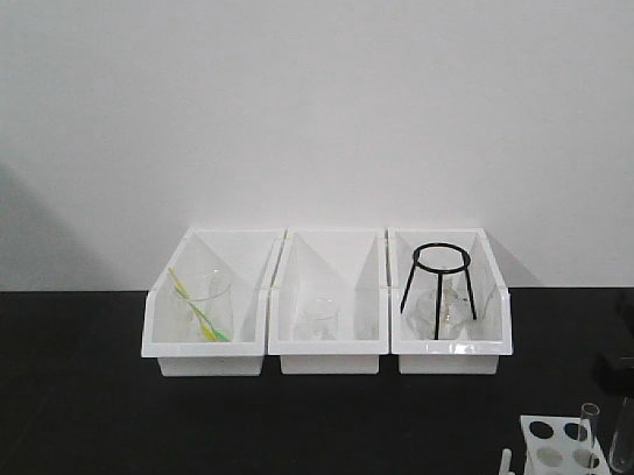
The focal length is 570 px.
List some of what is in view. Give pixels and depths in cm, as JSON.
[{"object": "clear glass beaker", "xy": [210, 286], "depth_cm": 92.2}, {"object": "clear glass flask", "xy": [442, 312], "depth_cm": 84.1}, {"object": "black wire tripod stand", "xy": [416, 266], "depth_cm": 91.9}, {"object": "small clear glass dish", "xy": [321, 314], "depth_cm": 87.9}, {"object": "yellow green stirring rod", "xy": [208, 328], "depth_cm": 82.9}]
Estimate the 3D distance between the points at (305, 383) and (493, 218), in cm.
38.5
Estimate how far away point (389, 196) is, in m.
0.895
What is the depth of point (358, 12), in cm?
78.2
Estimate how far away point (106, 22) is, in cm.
78.7
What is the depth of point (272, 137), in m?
0.852
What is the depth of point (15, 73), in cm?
80.5
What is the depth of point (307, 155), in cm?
86.7
